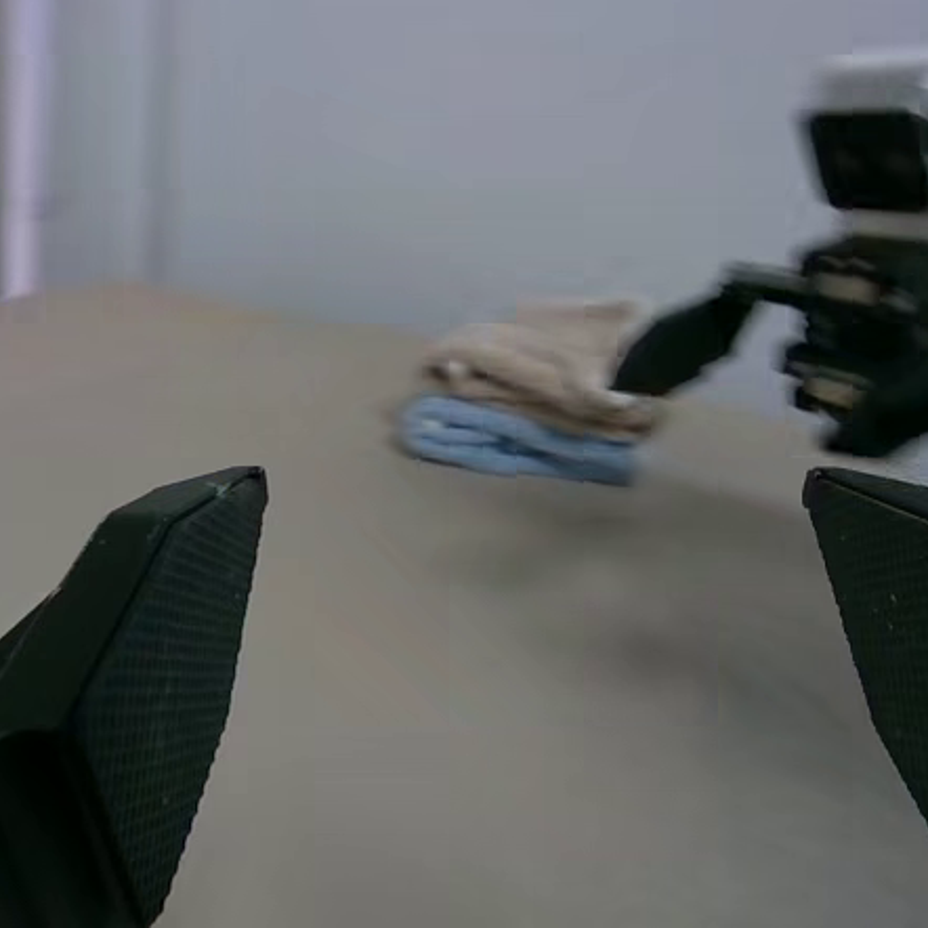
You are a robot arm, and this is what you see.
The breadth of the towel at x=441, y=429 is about 4cm.
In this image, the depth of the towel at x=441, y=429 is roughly 49cm.
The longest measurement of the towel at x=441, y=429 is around 14cm.
